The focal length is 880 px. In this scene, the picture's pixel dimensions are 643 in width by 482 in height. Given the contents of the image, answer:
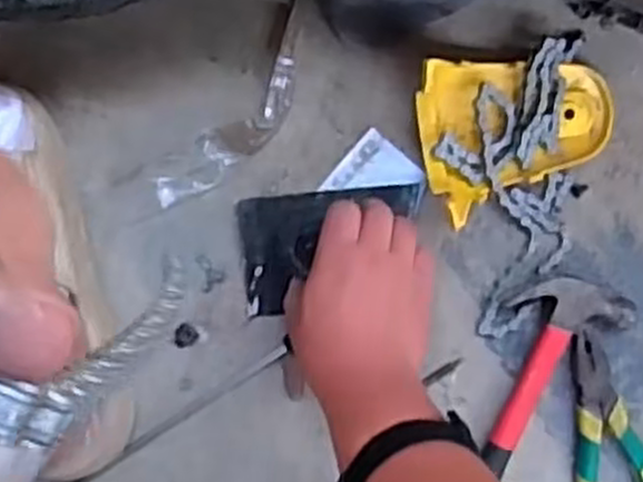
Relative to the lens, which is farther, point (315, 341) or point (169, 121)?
point (169, 121)

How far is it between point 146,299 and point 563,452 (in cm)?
34.1

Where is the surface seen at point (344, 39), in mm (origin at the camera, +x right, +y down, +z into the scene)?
(17, -147, 633)

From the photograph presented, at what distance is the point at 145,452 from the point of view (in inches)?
27.30

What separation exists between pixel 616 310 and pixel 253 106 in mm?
310

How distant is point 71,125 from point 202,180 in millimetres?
101

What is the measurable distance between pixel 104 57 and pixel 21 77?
5.9cm

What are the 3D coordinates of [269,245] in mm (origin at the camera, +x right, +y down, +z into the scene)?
(-38, 2, 671)

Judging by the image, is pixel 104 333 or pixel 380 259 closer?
pixel 380 259

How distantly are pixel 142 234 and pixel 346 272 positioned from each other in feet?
0.573

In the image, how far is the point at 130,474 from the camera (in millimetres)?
697

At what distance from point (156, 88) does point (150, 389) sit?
0.729 ft

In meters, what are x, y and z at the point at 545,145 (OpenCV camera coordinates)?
(0.167, -0.071, 0.642)

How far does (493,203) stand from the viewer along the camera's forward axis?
660mm

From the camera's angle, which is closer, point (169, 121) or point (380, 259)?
point (380, 259)

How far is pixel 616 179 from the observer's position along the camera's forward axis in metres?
0.657

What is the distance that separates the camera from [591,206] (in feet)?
2.169

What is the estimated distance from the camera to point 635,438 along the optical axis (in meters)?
0.686

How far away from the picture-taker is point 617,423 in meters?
0.677

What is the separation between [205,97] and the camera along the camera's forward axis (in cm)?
65.5

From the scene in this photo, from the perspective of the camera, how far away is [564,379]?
2.230ft
